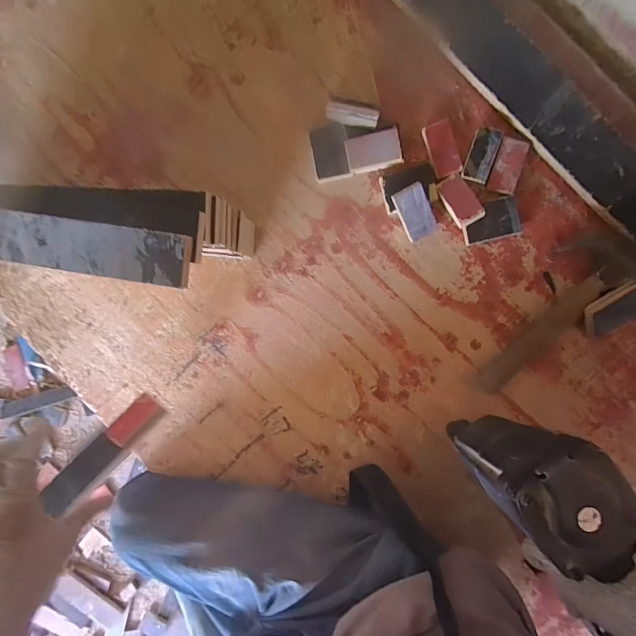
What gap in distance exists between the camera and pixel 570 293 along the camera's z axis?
0.46 metres

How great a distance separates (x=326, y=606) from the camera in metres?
0.40

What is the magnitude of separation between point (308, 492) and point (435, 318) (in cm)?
30.6

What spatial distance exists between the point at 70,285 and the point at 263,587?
483mm

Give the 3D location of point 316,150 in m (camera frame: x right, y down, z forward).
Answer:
(-0.002, -0.214, 0.466)

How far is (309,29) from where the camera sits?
46.6 centimetres

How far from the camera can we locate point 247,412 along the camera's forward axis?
528mm

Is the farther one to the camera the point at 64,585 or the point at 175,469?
the point at 64,585

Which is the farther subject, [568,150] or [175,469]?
[175,469]

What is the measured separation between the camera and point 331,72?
46.7 centimetres

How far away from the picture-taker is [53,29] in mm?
501

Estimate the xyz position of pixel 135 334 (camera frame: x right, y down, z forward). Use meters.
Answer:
(-0.267, 0.025, 0.536)

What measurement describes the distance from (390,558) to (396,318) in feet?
0.93

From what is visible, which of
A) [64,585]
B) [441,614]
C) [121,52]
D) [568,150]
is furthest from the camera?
[64,585]

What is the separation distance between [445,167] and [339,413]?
35.0 cm

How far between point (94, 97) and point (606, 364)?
0.78m

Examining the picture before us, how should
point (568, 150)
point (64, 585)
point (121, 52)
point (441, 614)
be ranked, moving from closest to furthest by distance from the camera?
point (441, 614), point (568, 150), point (121, 52), point (64, 585)

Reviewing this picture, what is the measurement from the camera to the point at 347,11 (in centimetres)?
45.6

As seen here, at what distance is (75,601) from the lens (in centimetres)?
135.8

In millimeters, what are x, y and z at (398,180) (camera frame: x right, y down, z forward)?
(104, -176, 469)

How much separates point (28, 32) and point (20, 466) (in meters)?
0.57

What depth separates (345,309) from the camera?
498mm

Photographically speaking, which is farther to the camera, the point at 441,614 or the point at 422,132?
the point at 422,132
